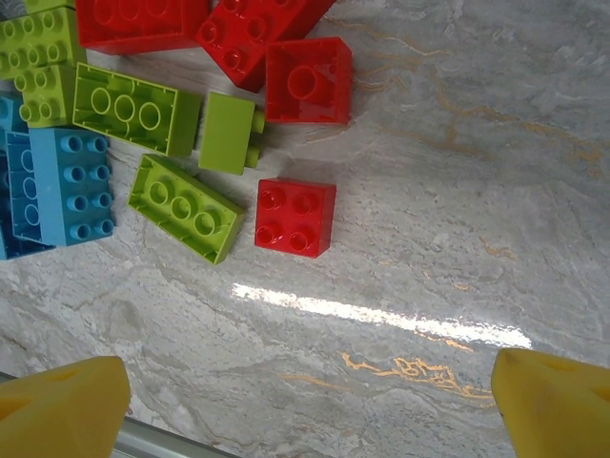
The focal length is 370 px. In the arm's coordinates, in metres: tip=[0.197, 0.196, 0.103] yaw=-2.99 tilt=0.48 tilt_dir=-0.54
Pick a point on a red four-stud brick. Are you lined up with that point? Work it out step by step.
Red four-stud brick: pixel (294, 218)
Where the gripper would land: (380, 277)
Offset right in the image ~ -0.034 m
Offset up in the image ~ 0.030 m
Image right, in the arm's axes = (cos(yaw), sin(yaw)) = (cos(-2.99), sin(-2.99)) = (-0.989, -0.151)
Image up, in the arm's axes = (-sin(yaw), cos(yaw)) = (0.151, -0.989)
Move = offset right * image right + offset up * image up = -0.034 * (-0.989, -0.151) + 0.030 * (0.151, -0.989) = (0.038, -0.025) m
New position = tip + move = (0.197, 0.196) + (0.038, -0.025) = (0.235, 0.171) m
Distance to move = sqrt(0.038**2 + (-0.025)**2) = 0.045 m
Lined up (within 0.02 m)? 0.045 >= 0.02, so no
